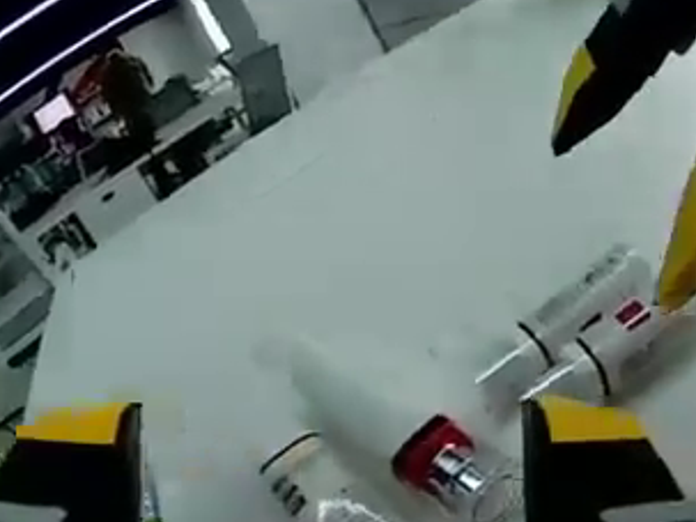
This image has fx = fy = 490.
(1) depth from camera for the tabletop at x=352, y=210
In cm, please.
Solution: 53.3 cm
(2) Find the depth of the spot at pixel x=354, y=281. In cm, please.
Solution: 41.5 cm
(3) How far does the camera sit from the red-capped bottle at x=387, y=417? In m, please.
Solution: 0.231 m
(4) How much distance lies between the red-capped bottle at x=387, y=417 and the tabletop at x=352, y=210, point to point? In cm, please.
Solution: 33.0 cm
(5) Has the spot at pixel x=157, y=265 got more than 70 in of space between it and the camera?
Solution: nope
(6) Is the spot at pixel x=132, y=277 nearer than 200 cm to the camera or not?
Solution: yep
